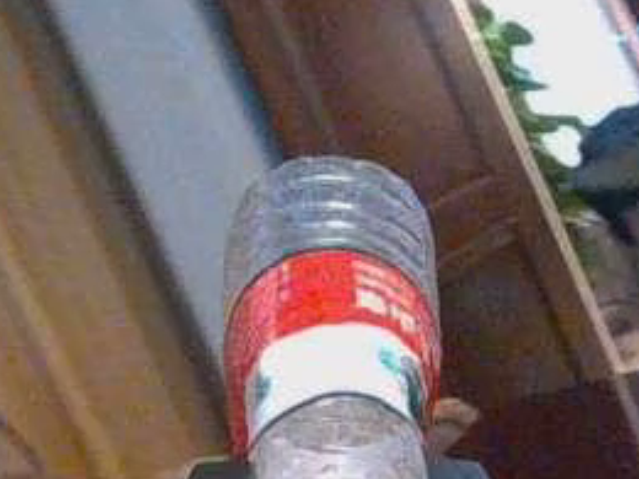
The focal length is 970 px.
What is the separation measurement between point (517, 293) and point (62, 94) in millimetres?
1500

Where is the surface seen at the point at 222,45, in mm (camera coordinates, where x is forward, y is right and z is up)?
(2283, -229, 456)

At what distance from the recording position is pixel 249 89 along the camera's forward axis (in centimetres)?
227.0

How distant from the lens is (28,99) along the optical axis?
2.90 metres

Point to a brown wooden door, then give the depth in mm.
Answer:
(333, 28), 2423 mm

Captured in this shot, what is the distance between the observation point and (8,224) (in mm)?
2698

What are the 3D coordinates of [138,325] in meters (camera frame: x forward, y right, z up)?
(2.925, -0.549, -0.262)

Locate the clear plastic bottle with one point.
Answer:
(333, 359)

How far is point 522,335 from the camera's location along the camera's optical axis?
258.5cm

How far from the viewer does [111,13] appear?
2.45 m

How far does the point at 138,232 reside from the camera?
3.01m

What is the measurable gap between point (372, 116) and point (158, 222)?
0.63 metres

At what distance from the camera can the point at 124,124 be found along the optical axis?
2531 mm

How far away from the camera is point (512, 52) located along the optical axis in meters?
3.75

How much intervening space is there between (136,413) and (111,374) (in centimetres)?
13.8

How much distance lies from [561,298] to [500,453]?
1958 mm
